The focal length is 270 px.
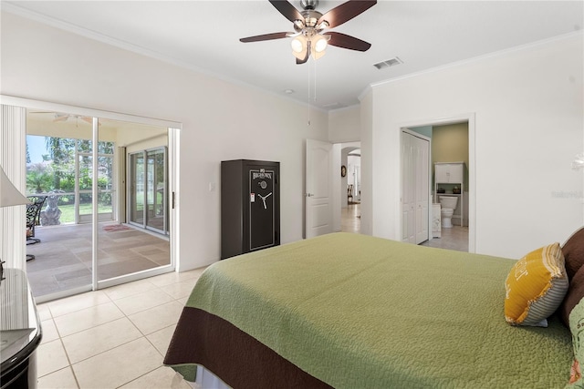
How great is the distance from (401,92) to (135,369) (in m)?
4.49

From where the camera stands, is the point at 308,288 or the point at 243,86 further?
the point at 243,86

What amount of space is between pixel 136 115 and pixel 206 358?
9.38ft

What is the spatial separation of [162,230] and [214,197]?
1.75m

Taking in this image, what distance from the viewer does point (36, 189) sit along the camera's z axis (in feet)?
9.24

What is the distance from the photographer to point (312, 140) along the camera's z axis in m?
5.37

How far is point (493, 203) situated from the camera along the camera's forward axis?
3393 mm

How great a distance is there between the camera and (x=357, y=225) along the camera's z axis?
7703mm

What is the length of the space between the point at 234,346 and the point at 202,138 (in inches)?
122

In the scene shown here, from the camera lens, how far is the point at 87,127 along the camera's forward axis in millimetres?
3061

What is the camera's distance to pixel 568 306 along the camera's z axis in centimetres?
92

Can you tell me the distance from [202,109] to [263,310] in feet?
10.9

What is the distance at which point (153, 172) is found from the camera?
17.5 ft

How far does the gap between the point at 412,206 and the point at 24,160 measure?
5.16 m

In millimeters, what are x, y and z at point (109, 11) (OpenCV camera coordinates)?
(-1708, -1721, 2531)

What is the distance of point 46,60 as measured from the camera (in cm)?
262

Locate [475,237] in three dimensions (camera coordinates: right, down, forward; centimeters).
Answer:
(240, 56, 353)

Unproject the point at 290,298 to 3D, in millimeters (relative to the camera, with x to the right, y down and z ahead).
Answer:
(-6, 472, 1225)

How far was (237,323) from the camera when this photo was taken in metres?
1.34

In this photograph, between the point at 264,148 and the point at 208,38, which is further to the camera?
the point at 264,148

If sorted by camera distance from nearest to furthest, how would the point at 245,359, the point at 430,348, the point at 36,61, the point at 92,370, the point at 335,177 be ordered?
the point at 430,348 < the point at 245,359 < the point at 92,370 < the point at 36,61 < the point at 335,177

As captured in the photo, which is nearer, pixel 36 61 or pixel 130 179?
pixel 36 61

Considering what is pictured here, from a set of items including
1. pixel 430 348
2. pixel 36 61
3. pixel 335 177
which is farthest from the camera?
pixel 335 177
